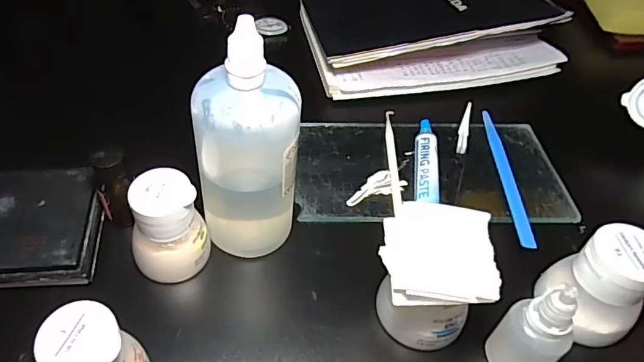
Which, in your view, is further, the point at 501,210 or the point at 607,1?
the point at 607,1

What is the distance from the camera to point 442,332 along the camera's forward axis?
0.281m

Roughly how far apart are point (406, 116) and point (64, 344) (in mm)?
311

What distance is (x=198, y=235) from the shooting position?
29.8 centimetres

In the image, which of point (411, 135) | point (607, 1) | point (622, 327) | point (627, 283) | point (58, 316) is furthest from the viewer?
point (607, 1)

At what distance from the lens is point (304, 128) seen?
0.410 m

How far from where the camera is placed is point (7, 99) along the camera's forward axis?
0.545 metres

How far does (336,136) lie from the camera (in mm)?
405

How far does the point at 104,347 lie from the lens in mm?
210

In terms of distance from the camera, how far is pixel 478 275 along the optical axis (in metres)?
0.254

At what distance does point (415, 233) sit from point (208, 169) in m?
0.120

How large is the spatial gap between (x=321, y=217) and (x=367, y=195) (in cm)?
4.1

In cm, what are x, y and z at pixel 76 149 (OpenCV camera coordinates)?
(-33.9, -4.4, 62.9)

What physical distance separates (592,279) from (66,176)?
0.332 meters

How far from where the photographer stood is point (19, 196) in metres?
0.308

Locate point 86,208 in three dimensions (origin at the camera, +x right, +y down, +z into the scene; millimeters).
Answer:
(-160, 19, 311)

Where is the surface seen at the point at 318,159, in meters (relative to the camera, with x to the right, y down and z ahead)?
(-0.003, -0.017, 0.385)

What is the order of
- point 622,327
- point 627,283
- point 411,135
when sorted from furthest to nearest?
1. point 411,135
2. point 622,327
3. point 627,283

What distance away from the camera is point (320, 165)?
381mm

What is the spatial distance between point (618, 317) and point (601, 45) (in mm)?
336

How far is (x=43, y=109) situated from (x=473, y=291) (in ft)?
1.885

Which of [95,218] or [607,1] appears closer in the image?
[95,218]
